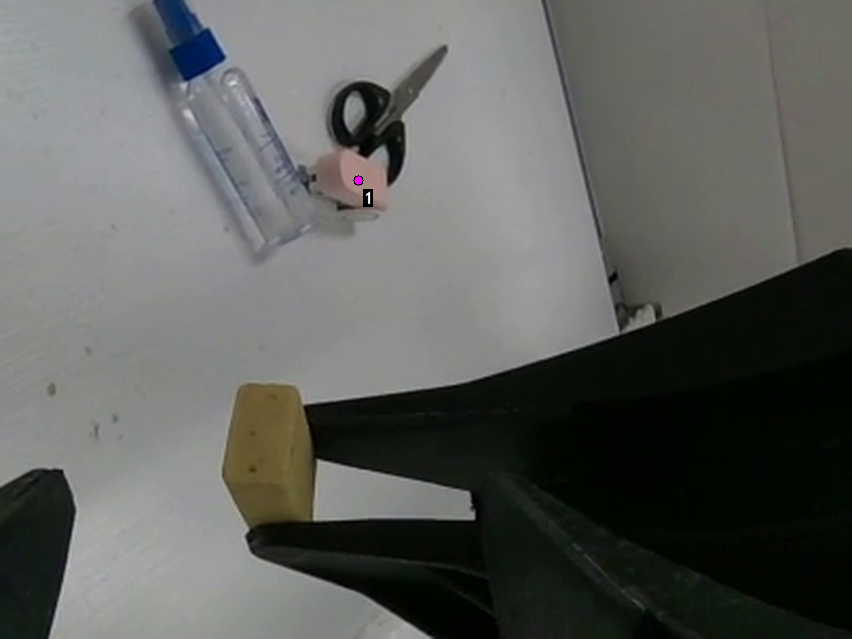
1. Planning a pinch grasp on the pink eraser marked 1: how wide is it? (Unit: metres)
Roughly 0.027 metres
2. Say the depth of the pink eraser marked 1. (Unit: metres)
Roughly 0.438 metres
